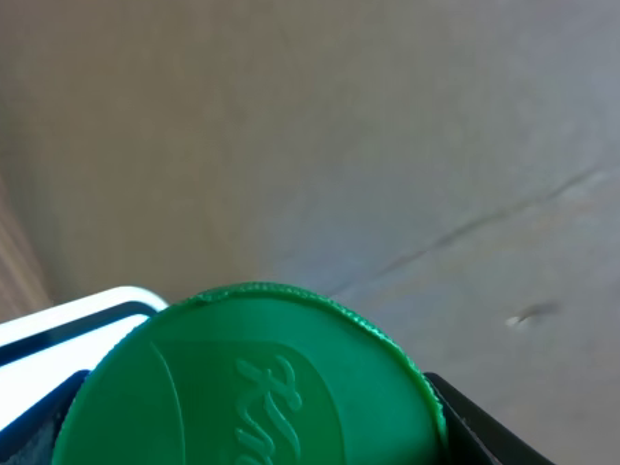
How far is pixel <461, 84> located from pixel <344, 54>?
Options: 10.3 inches | 4.8 inches | 2.3 inches
=> 2.3 inches
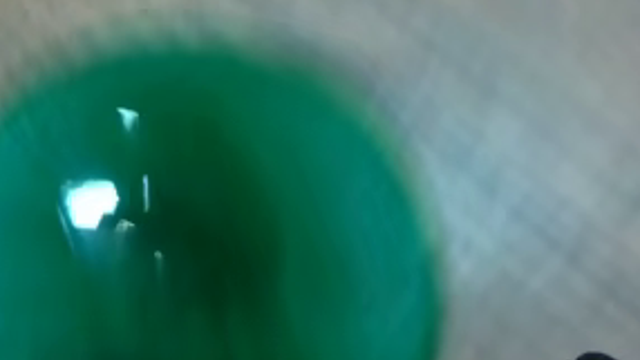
How far is pixel <81, 233> located from pixel <104, 14>?
Options: 2.1 inches | 0.9 inches | 1.3 inches
=> 2.1 inches
